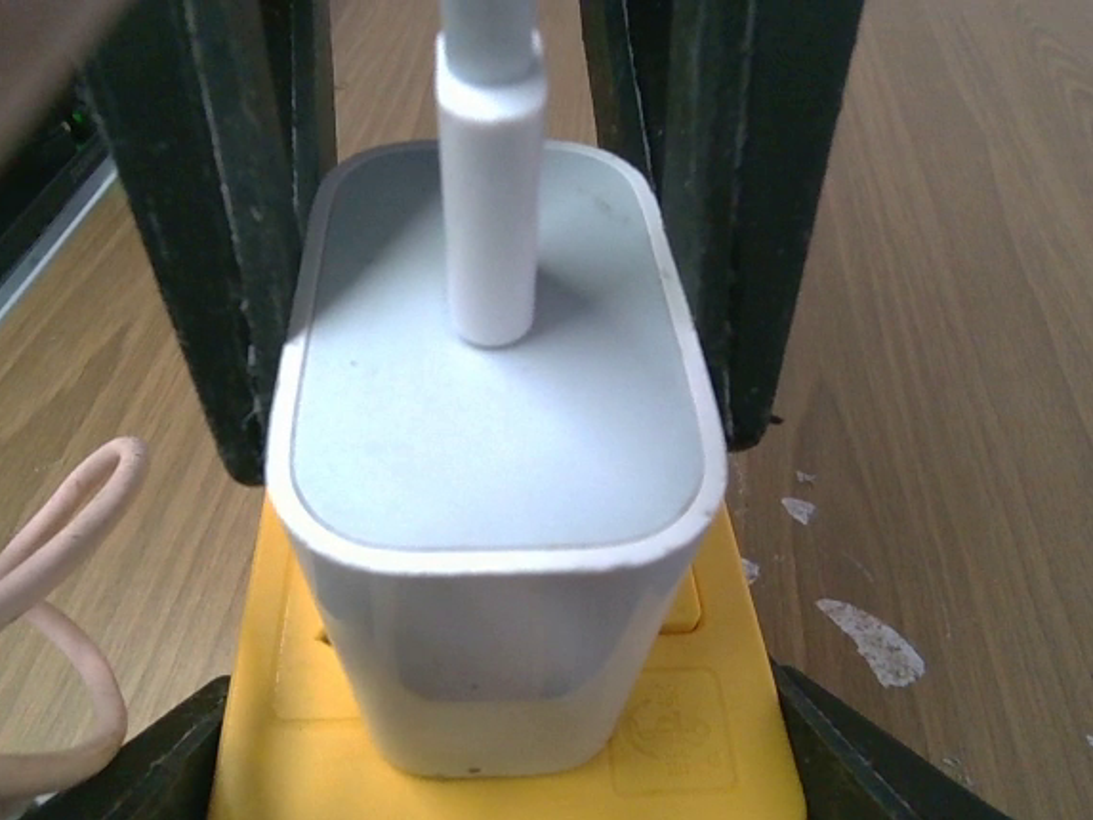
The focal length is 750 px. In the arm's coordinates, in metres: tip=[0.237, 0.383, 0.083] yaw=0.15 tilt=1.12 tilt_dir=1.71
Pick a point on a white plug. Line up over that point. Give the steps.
White plug: pixel (498, 439)
Going straight down, the gripper lands at: (504, 717)
Offset right in the picture ≈ -0.002 m
Offset up in the picture ≈ -0.005 m (measured in the arm's xy plane; from this camera angle, the point appears above the landing spot)
Picture right, in the arm's axes = (cos(yaw), sin(yaw)) = (cos(0.15), sin(0.15)) = (0.989, 0.149)
Picture up, in the arm's axes = (-sin(yaw), cos(yaw)) = (-0.149, 0.989)
Move = offset right × picture right + offset up × picture up = -0.002 × (0.989, 0.149) + (-0.005) × (-0.149, 0.989) = (-0.001, -0.005) m
Target = tip + move = (0.237, 0.383) + (-0.001, -0.005) = (0.236, 0.378) m
Length of the move = √((-0.001)² + (-0.005)²) = 0.005 m
Lined up to begin with (within 0.02 m)? 0.005 < 0.02, so yes
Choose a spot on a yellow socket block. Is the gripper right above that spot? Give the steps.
Yellow socket block: pixel (498, 782)
Going straight down, the gripper lands at: (504, 717)
Offset right in the picture ≈ -0.001 m
Offset up in the picture ≈ -0.013 m
Picture right, in the arm's axes = (cos(yaw), sin(yaw)) = (cos(0.15), sin(0.15)) = (0.989, 0.149)
Picture up, in the arm's axes = (-sin(yaw), cos(yaw)) = (-0.149, 0.989)
Move = offset right × picture right + offset up × picture up = -0.001 × (0.989, 0.149) + (-0.013) × (-0.149, 0.989) = (0.001, -0.013) m
Target = tip + move = (0.237, 0.383) + (0.001, -0.013) = (0.238, 0.370) m
Length of the move = √(0.001² + (-0.013)²) = 0.013 m
Lined up (within 0.02 m)? 0.013 < 0.02, so yes
